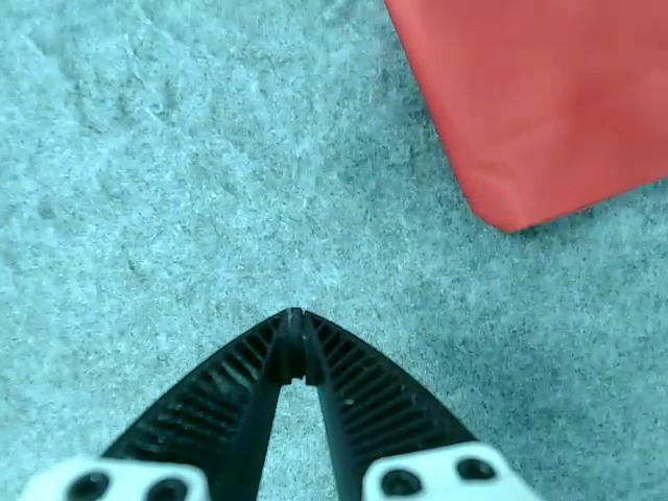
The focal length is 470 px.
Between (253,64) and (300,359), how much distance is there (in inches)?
4.85

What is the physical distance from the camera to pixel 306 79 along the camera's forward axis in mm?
188

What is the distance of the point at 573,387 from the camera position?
193mm

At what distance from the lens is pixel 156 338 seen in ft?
0.648

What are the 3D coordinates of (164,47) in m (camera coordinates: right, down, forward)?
(-0.063, -0.079, 0.190)

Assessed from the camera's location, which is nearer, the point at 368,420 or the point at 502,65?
the point at 368,420

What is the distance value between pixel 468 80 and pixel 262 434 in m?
0.139

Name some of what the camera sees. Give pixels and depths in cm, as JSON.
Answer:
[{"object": "red shirt", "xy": [542, 94], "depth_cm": 16.9}]

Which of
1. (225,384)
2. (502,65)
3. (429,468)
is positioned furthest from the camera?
(502,65)

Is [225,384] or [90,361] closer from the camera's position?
[225,384]

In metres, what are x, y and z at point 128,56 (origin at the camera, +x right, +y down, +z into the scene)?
(-0.077, -0.076, 0.191)

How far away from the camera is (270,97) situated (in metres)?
0.189

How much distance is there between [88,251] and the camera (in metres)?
0.196

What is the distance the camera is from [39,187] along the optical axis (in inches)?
7.68

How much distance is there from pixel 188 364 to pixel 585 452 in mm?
167

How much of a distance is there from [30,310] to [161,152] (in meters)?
0.086

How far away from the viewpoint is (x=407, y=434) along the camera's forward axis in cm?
8.4

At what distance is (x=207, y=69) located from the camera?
7.47 inches
